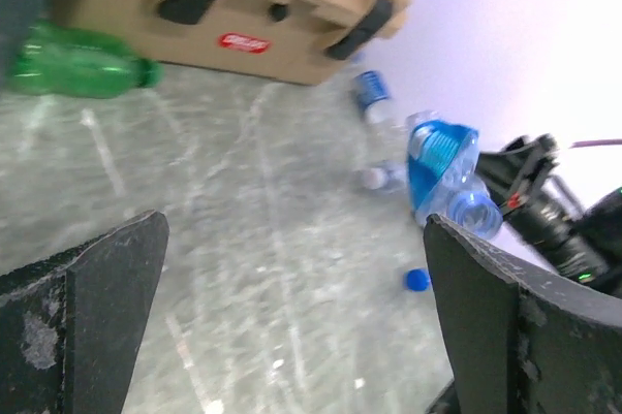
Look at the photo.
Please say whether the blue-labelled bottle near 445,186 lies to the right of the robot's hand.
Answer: yep
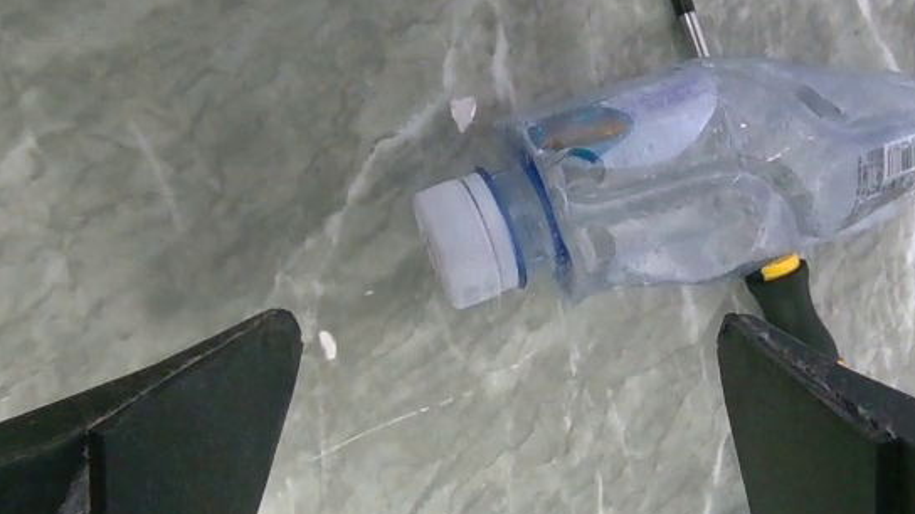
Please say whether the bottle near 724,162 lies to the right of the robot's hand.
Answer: yep
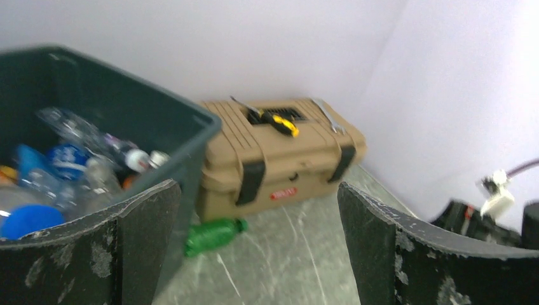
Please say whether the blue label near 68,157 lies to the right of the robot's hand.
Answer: nope
